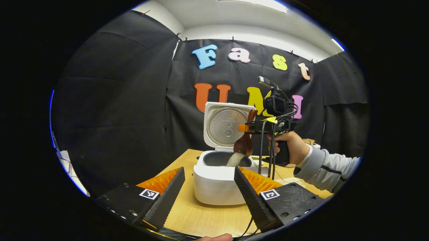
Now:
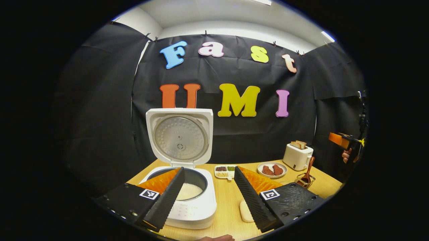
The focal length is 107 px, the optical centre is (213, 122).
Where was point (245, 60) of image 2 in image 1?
[268, 67]
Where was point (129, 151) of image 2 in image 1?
[158, 142]
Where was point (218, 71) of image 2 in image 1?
[245, 75]
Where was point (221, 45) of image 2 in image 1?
[247, 52]
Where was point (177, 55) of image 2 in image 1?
[209, 57]
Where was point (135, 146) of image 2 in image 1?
[164, 137]
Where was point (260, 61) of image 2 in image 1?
[280, 69]
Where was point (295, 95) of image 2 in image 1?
[308, 100]
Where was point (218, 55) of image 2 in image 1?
[245, 61]
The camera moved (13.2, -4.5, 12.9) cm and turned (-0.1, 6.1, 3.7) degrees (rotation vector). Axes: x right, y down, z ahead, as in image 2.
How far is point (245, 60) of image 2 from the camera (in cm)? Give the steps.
Same point in image 1: (268, 67)
Lens distortion: too large to triangulate
Estimated depth ≈ 72.3 cm
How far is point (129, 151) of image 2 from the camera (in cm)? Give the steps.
Same point in image 1: (158, 142)
Lens distortion: too large to triangulate
Estimated depth ≈ 62.5 cm
